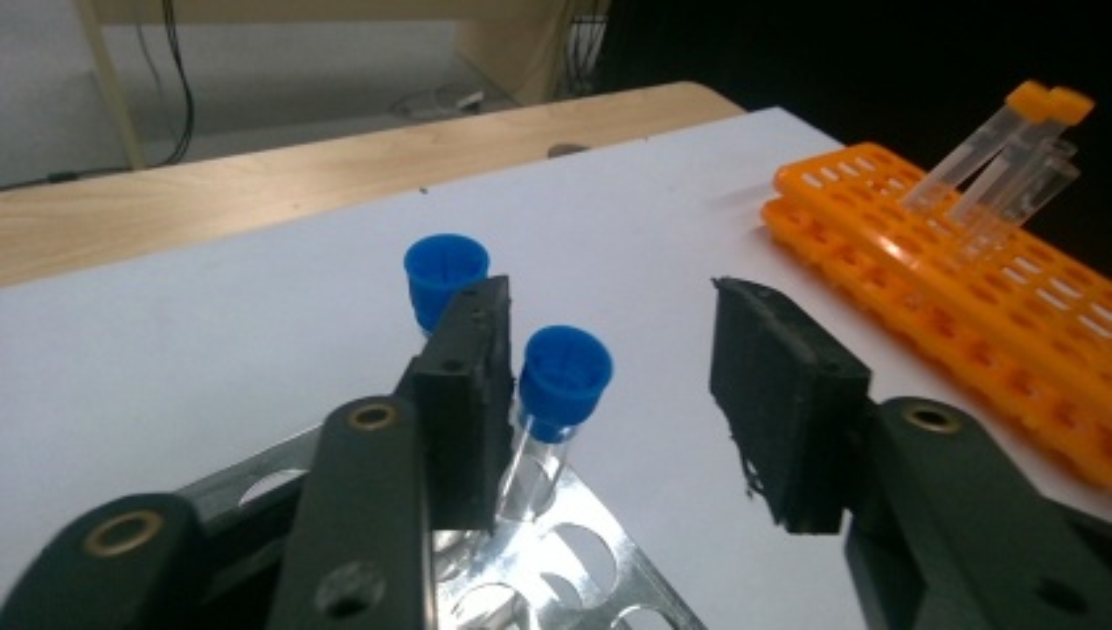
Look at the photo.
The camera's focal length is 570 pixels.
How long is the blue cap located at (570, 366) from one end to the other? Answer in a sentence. The estimate for the length of the blue cap located at (570, 366) is 0.02 meters.
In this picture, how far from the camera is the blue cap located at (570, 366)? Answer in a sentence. The estimated depth of the blue cap located at (570, 366) from the camera is 0.09 meters.
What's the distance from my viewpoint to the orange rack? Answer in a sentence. In camera coordinates, the orange rack has a depth of 0.29 meters.
